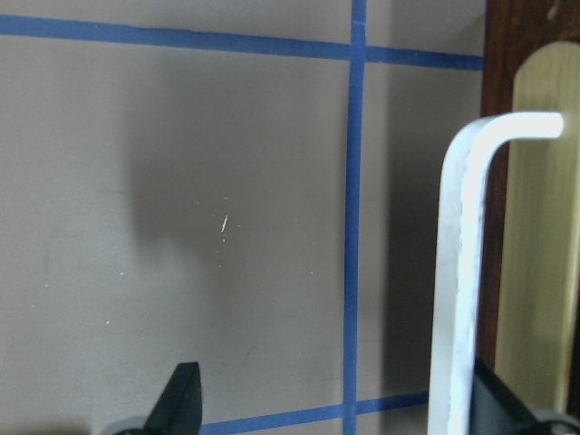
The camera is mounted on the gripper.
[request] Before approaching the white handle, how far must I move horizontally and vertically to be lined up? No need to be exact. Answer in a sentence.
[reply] Move 49 mm to the right and 82 mm up to align with the white handle.
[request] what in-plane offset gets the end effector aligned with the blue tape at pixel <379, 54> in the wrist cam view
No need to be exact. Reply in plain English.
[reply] Needs 42 mm to the right and 149 mm up to point at the blue tape at pixel <379, 54>.
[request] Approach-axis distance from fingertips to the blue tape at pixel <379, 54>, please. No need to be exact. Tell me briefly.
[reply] About 127 mm along the axis.
